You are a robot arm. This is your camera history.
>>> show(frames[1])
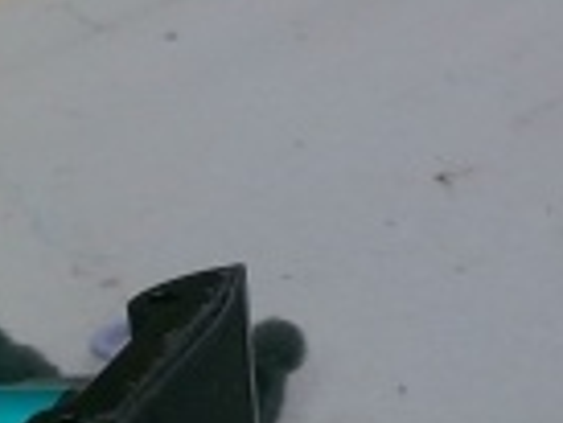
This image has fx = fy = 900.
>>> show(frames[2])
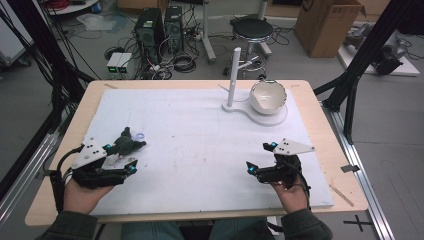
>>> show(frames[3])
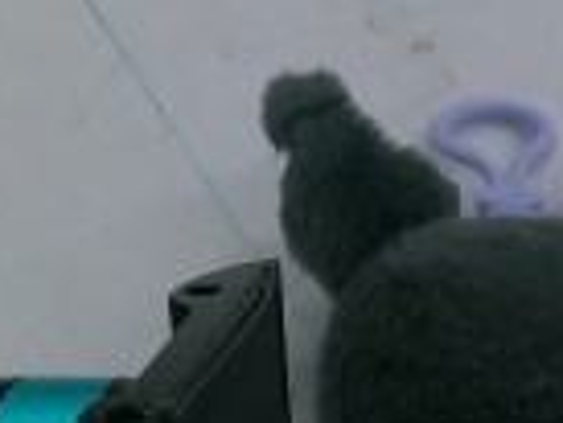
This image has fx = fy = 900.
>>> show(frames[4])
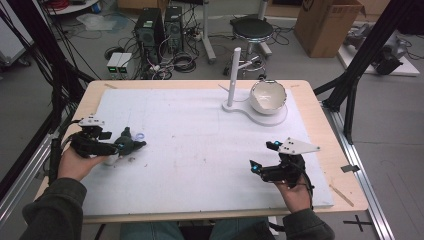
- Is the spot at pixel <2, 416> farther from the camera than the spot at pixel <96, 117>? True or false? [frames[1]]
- False.
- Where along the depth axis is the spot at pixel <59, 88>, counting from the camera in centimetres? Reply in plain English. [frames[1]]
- Maybe 39.1 cm.
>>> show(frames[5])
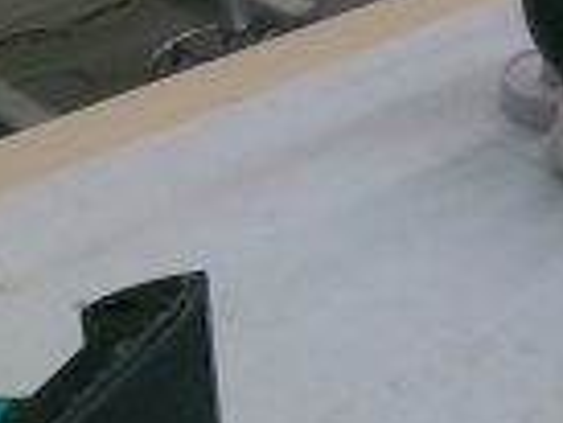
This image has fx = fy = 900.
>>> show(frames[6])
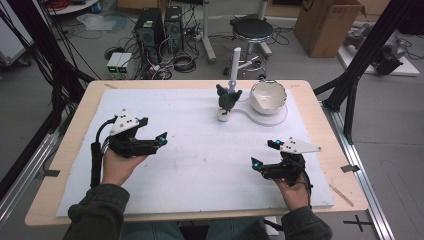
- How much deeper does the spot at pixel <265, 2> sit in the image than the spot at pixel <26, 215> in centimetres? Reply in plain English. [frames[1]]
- The spot at pixel <265, 2> sits 8.0 cm further back.
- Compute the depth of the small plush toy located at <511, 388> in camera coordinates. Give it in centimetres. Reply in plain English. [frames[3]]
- It's about 11.8 cm away.
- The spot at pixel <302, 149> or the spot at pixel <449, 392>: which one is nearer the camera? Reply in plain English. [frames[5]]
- Should be the spot at pixel <449, 392>.
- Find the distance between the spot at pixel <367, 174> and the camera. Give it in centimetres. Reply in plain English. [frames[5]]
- It's about 39.6 cm away.
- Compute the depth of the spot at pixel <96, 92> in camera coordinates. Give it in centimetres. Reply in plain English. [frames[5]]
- About 180.9 cm.
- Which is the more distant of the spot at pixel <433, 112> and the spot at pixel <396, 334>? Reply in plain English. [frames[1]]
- The spot at pixel <433, 112> is further away.
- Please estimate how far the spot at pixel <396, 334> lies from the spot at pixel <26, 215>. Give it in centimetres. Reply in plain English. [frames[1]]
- Roughly 14.5 cm in a straight line.
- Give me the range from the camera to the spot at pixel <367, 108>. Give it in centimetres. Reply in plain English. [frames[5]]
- Close to 43.9 cm.
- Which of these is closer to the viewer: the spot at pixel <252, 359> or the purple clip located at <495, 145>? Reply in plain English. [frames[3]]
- Closer: the spot at pixel <252, 359>
